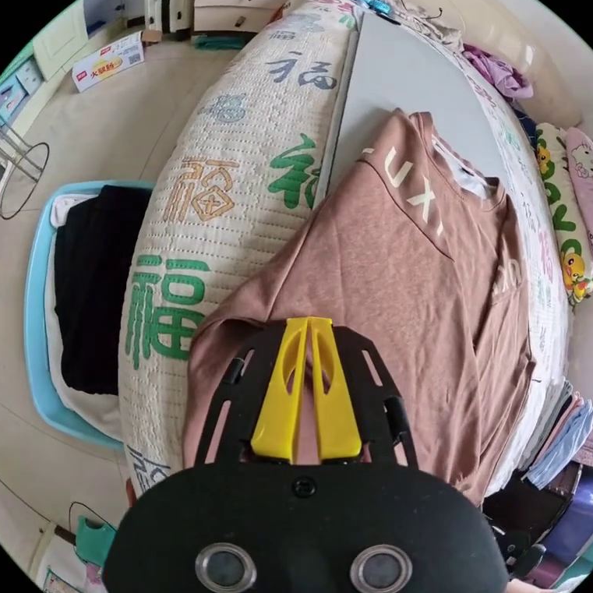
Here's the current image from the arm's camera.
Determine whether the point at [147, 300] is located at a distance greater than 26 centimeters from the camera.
no
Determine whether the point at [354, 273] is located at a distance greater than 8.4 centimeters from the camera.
yes
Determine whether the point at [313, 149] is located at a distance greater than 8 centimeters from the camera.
yes
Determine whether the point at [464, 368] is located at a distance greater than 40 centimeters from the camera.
no
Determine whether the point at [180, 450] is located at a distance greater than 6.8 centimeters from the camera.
yes
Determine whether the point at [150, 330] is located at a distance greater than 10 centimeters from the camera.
yes
